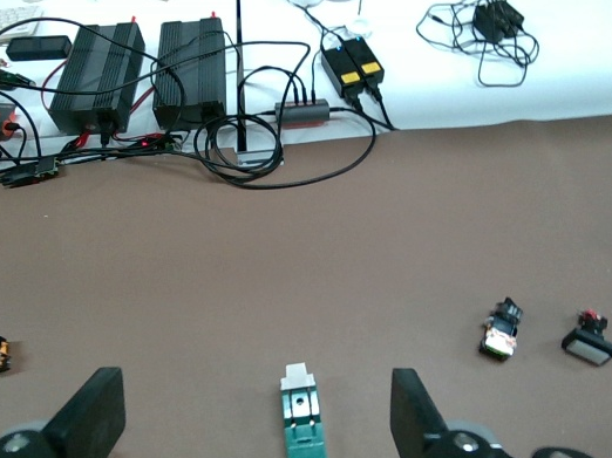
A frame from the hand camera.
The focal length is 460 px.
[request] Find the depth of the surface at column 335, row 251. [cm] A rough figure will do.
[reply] ~66cm.
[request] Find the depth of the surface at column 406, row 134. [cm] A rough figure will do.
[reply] ~78cm.
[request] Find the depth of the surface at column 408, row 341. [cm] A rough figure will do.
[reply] ~59cm.
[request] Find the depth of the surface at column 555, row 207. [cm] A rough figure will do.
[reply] ~69cm.
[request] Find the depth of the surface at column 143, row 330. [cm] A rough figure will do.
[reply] ~60cm.
